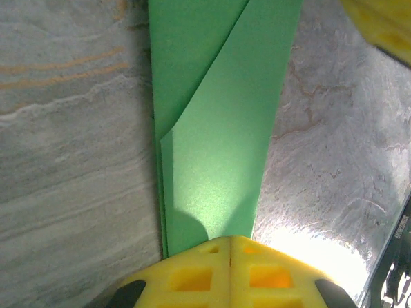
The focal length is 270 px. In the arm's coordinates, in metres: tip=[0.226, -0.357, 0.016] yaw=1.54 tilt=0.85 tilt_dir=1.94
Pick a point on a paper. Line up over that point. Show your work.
Paper: at (221, 122)
Where the gripper would land: (219, 248)
Gap right in the image ≈ -0.002 m
Gap up in the image ≈ 0.045 m
Image right, in the arm's axes = (cos(yaw), sin(yaw)) = (cos(1.54), sin(1.54)) = (0.031, 1.000)
Image up, in the arm's axes = (-sin(yaw), cos(yaw)) = (-1.000, 0.031)
Move = gap right × image right + gap up × image up = -0.002 × (0.031, 1.000) + 0.045 × (-1.000, 0.031) = (-0.045, -0.001) m
Target = tip + move = (0.226, -0.357) + (-0.045, -0.001) = (0.181, -0.358) m
Distance to move = √((-0.045)² + (-0.001)²) = 0.045 m
Lined up before the move (within 0.02 m)? 0.045 ≥ 0.02, so no
